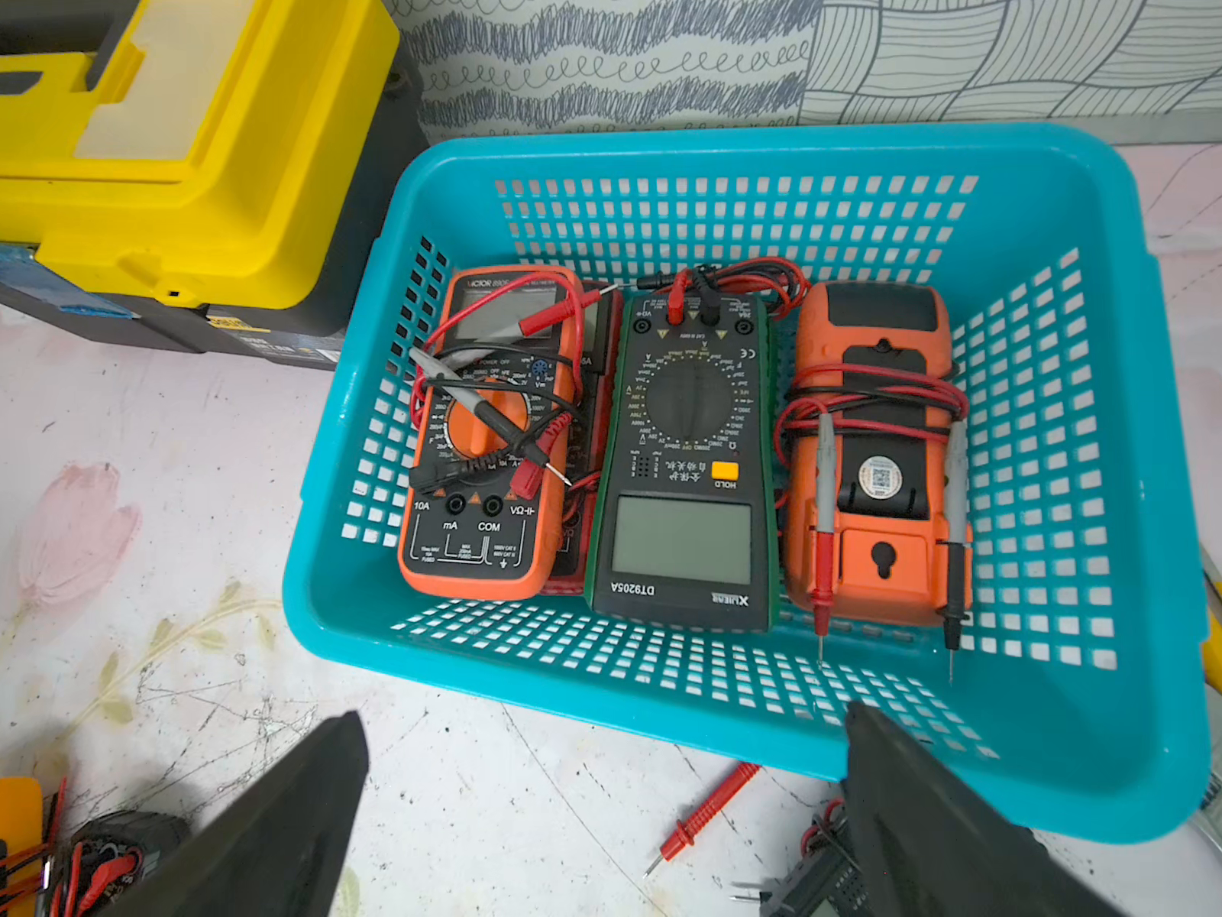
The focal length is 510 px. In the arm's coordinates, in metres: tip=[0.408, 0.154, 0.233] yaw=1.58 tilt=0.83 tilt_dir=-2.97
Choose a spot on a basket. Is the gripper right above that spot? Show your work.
Basket: pixel (741, 147)
Going straight down, the gripper lands at: (645, 697)
Gap right in the picture ≈ 0.054 m
Gap up in the picture ≈ 0.236 m
Picture right, in the arm's axes = (cos(yaw), sin(yaw)) = (cos(1.58), sin(1.58)) = (-0.009, 1.000)
Picture up, in the arm's axes = (-sin(yaw), cos(yaw)) = (-1.000, -0.009)
Move = gap right × picture right + gap up × picture up = 0.054 × (-0.009, 1.000) + 0.236 × (-1.000, -0.009) = (-0.236, 0.052) m
New position = tip + move = (0.408, 0.154) + (-0.236, 0.052) = (0.172, 0.206) m
Length of the move = √((-0.236)² + 0.052²) = 0.242 m
Lined up (within 0.02 m)? 0.242 ≥ 0.02, so no
